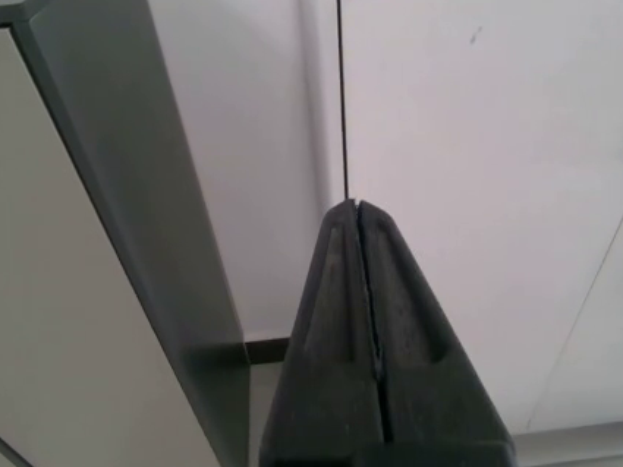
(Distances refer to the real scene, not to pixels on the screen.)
Input: distance the spot at pixel (298, 151) and the spot at pixel (588, 111)
Output: 364 mm.
Input: what's the real distance the spot at pixel (22, 297) to the spot at pixel (613, 76)
Output: 509 mm.
Input: How far does the spot at pixel (559, 139) lie from the point of view of this shot?
Output: 373 mm.
Input: What's the camera's distance to the spot at pixel (22, 297)?
Output: 416 mm.
Input: Which object, the spot at pixel (590, 182) or the spot at pixel (298, 151), has more distance to the camera?
Output: The spot at pixel (298, 151).
Input: Give me the range from the camera to the spot at pixel (588, 111).
Output: 360 mm.
